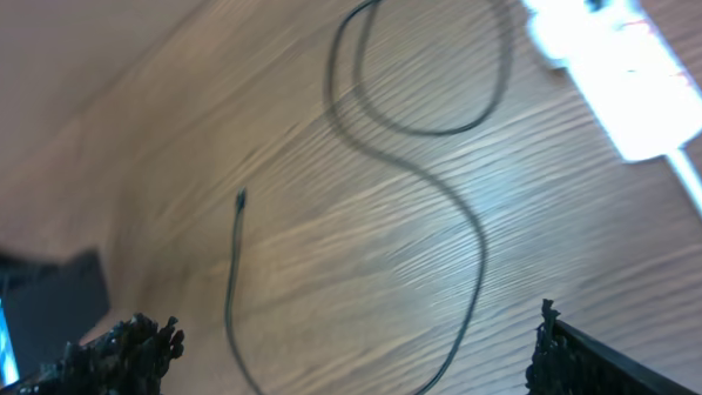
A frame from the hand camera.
Work out whether pixel (630, 315) or pixel (281, 220) is the more distant one. -> pixel (281, 220)
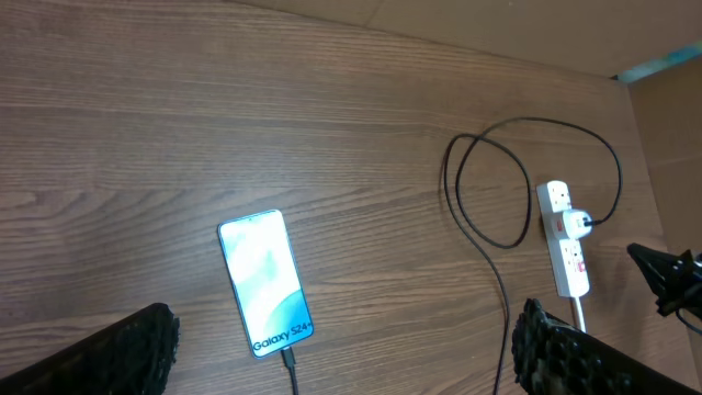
Work out whether pixel (394, 67) or pixel (177, 309) is the more distant one. -> pixel (394, 67)
